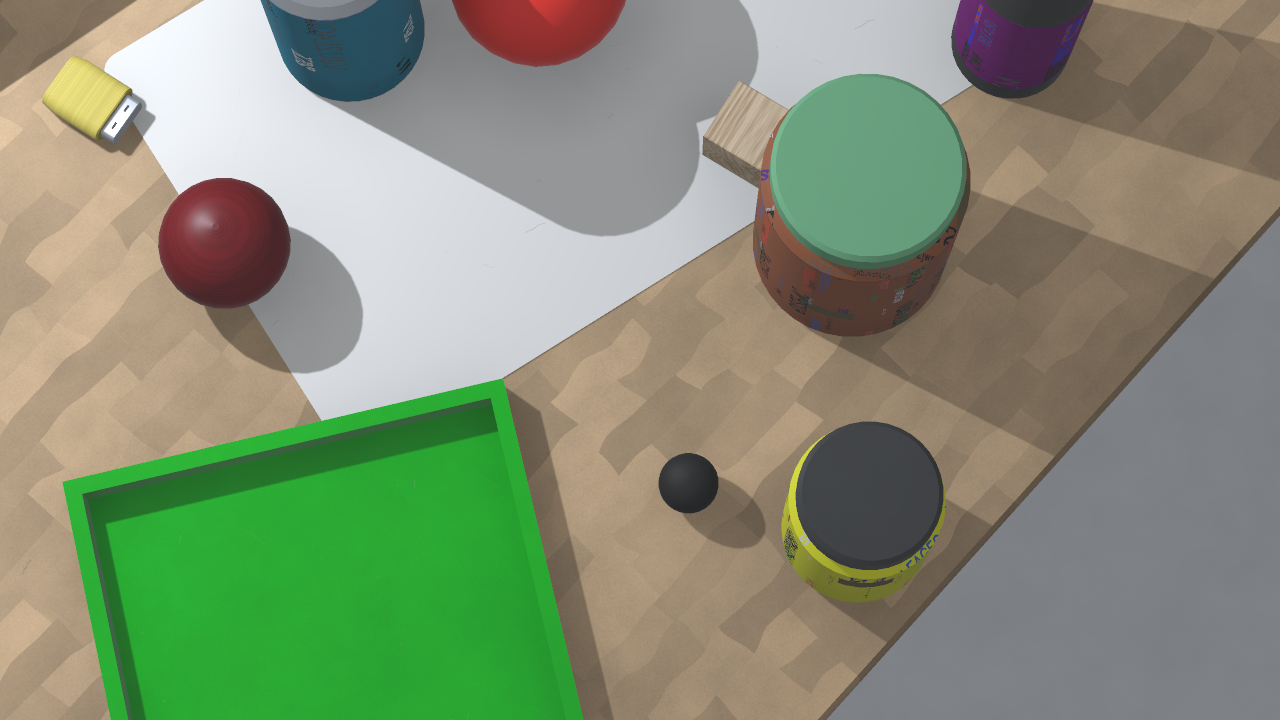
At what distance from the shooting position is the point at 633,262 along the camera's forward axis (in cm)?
137.9

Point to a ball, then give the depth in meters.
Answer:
[224,243], 1.323 meters

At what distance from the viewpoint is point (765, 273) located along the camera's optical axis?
1350 millimetres

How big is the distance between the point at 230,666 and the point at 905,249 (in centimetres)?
34.4

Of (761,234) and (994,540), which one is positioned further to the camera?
(994,540)

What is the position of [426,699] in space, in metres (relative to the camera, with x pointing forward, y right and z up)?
(1.335, -0.091, -0.145)

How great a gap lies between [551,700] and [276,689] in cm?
11.8

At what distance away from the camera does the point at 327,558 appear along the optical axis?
1.348 m

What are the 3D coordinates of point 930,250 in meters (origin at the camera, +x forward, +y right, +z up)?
(1.266, 0.118, 0.044)

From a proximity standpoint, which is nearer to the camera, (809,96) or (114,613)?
(809,96)

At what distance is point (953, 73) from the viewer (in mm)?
1397

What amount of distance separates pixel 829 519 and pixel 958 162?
15.2cm

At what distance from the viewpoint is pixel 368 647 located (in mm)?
1340

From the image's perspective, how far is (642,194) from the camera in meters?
1.385

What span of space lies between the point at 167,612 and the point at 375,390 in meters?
0.131

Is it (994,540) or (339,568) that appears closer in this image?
(339,568)

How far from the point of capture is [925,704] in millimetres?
2264

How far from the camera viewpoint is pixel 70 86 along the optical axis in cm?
138.4
